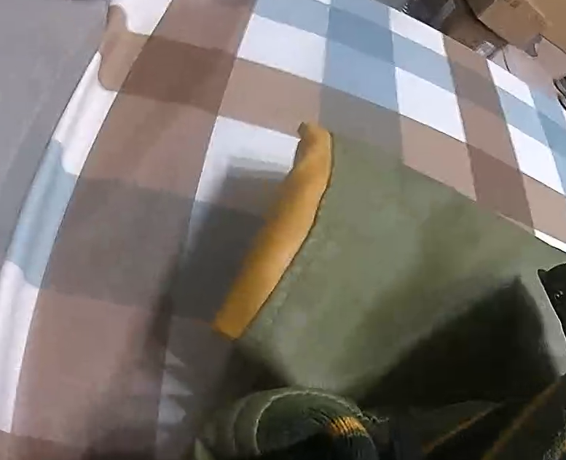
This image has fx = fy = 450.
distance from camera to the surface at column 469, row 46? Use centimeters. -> about 124cm
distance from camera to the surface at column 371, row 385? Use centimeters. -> about 17cm
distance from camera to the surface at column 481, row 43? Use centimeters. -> about 122cm
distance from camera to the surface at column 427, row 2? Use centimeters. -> about 135cm
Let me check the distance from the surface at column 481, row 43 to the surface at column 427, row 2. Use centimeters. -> about 26cm
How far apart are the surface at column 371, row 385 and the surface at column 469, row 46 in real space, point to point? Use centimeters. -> about 134cm
